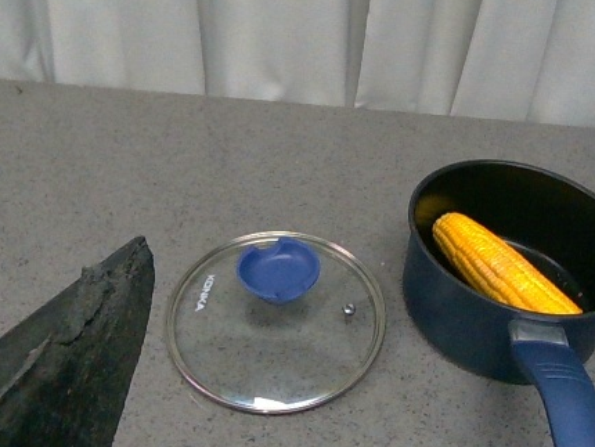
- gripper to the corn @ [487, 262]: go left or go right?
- Right
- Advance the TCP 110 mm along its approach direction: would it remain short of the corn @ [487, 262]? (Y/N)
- Y
